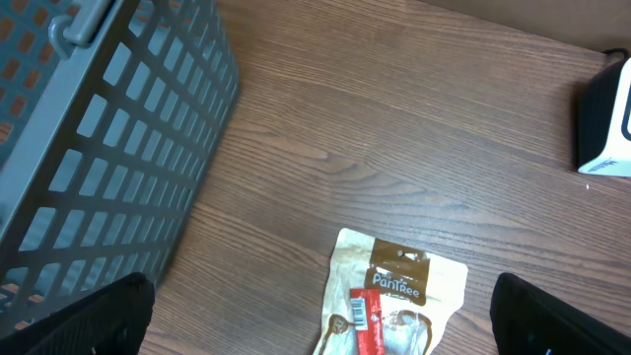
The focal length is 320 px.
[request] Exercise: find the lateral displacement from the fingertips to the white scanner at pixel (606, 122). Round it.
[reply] right 31 centimeters
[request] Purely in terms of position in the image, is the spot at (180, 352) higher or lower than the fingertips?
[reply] lower
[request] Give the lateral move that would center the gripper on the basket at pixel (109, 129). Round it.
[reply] left 14 centimeters
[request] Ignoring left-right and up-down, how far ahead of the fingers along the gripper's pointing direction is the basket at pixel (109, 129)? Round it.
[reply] 13 centimeters
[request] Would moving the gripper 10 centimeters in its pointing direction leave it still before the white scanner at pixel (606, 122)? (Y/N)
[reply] Y
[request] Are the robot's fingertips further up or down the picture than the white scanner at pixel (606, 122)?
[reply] down
